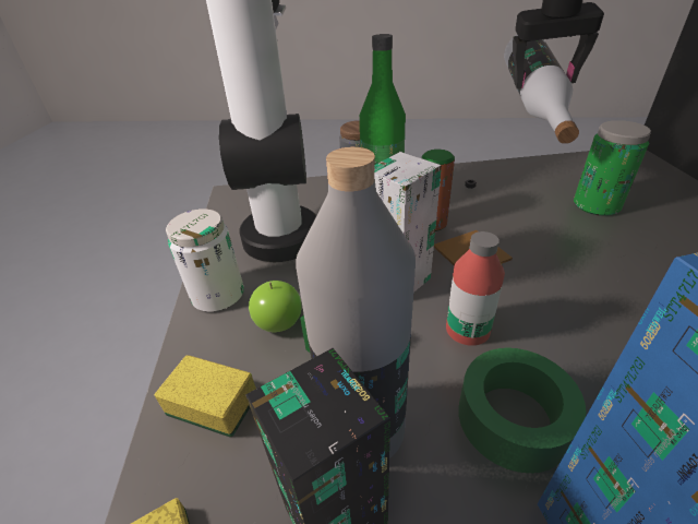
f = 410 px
What's the depth to the box at (325, 443), in millimetres? Number only.
=> 241
If you measured from the camera, would the spot at pixel (7, 378) or the sponge at (206, 395) be closer?
=> sponge at (206, 395)
Please report the distance between the lens and the spot at pixel (683, 108). Answer in millimetres. Number only.
=> 839
What's the z-distance of the bottle at (360, 284) from the camera, in millimetres? Number only.
=> 267
Find the distance between the spot at pixel (380, 111) and the camera. Answer in millimetres. Number only.
=> 639
Identify whichever of the spot at pixel (532, 366) and the spot at pixel (615, 481) lies farther from the camera.
=> spot at pixel (532, 366)
Distance from the bottle at (360, 284) to the spot at pixel (369, 286), in millimetres? Number only.
=> 6
What's the 3D distance the spot at pixel (615, 481) to the sponge at (206, 395), in millimetres? Number only.
=> 369
